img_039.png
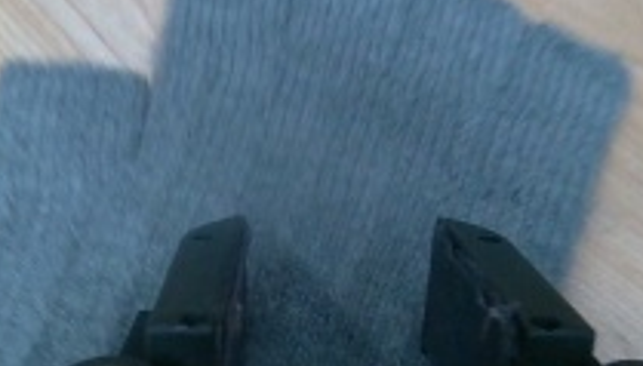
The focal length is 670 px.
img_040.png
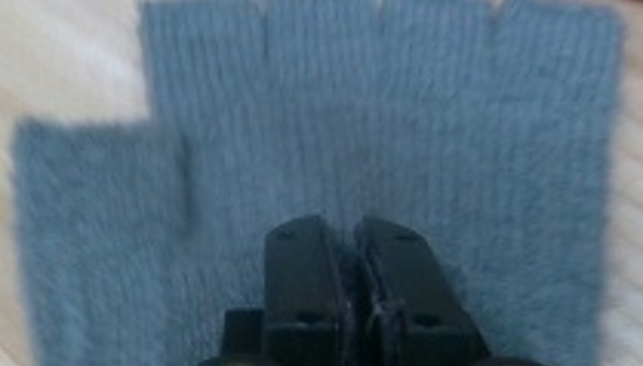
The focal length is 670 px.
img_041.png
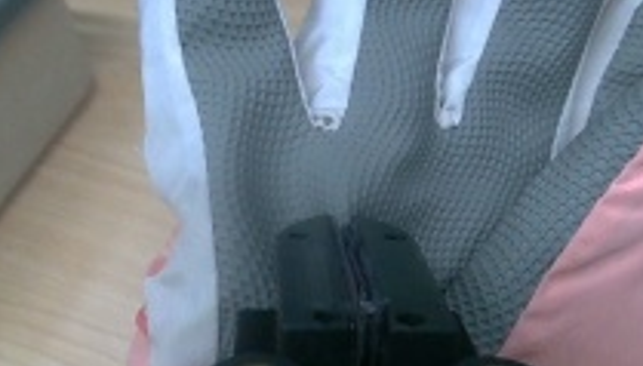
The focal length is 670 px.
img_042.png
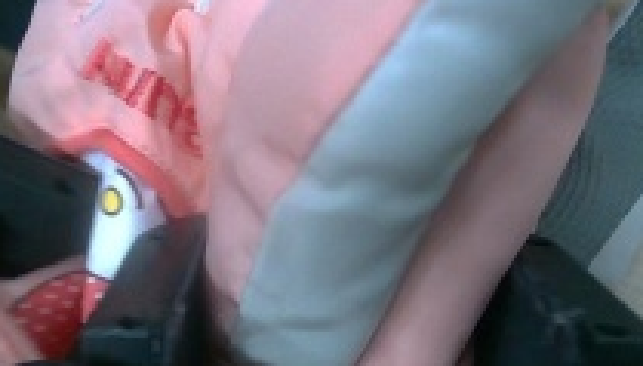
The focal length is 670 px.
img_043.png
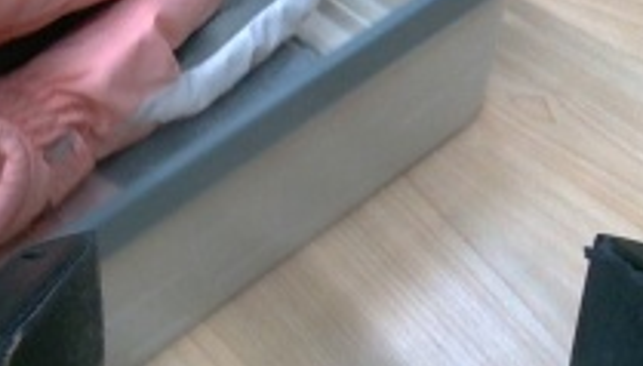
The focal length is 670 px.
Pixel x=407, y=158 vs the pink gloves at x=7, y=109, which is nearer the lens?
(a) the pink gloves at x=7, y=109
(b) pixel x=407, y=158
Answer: a
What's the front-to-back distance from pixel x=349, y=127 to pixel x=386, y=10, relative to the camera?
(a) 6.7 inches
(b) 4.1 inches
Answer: b
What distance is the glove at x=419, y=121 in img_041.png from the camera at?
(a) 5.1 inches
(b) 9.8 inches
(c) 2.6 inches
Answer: a
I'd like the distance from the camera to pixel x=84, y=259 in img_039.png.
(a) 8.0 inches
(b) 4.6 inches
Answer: b
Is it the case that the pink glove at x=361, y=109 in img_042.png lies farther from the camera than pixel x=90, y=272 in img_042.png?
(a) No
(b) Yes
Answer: a
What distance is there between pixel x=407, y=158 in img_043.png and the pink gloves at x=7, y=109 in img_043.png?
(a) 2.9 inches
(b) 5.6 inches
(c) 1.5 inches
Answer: b
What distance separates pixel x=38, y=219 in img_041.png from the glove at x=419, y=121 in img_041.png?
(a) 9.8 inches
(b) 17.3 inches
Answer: a
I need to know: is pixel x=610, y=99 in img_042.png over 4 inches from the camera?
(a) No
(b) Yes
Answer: b
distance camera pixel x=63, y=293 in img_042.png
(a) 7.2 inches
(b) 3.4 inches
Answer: b
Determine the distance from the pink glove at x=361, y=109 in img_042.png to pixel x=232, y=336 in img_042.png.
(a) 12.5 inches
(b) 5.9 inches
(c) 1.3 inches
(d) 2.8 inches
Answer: c
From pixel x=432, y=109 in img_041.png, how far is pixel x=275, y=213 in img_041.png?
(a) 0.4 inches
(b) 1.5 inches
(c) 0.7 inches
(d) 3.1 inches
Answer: b
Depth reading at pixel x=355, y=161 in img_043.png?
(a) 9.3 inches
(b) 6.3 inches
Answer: a
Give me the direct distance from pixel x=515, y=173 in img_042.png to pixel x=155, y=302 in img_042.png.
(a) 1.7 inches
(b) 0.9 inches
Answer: a
